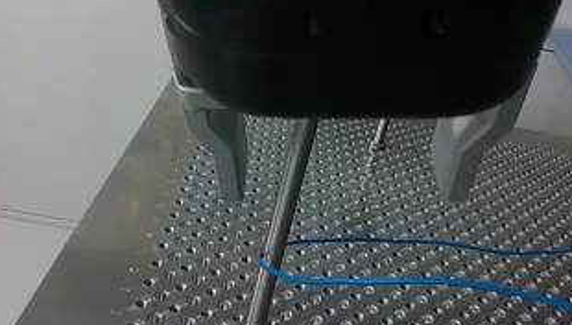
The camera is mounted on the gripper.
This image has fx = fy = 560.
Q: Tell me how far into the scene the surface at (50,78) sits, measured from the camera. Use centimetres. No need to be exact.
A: Roughly 127 cm from the viewpoint.
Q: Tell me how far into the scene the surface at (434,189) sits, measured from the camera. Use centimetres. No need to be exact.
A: Roughly 57 cm from the viewpoint.
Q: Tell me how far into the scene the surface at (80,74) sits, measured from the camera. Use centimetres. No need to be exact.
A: Roughly 126 cm from the viewpoint.
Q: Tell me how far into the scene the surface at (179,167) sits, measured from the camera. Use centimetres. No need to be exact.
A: Roughly 50 cm from the viewpoint.
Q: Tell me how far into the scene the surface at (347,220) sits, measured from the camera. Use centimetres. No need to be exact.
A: Roughly 48 cm from the viewpoint.
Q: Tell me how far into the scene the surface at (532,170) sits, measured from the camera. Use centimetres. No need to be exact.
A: Roughly 67 cm from the viewpoint.
